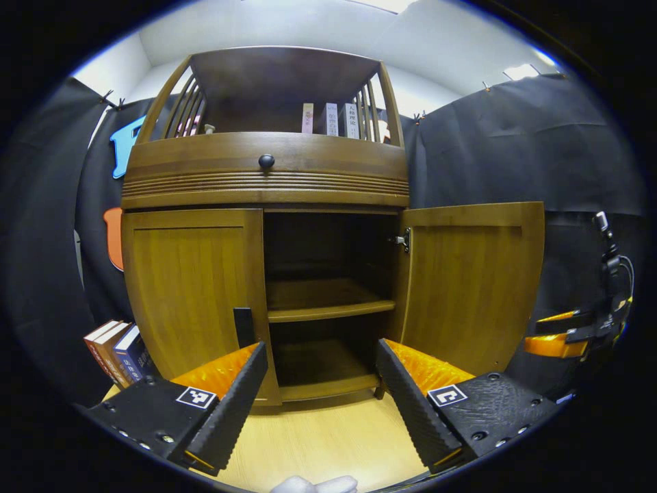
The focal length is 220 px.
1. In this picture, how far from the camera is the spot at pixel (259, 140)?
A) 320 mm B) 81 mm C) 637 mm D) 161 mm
A
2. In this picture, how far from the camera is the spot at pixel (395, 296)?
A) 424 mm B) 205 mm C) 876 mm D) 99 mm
A
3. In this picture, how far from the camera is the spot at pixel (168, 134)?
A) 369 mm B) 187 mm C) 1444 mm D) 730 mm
A
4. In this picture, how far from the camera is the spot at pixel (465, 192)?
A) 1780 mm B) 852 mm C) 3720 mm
B
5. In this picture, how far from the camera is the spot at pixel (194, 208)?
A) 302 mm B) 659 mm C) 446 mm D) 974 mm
A
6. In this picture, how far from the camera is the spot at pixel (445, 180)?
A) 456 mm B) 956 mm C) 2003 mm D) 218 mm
B
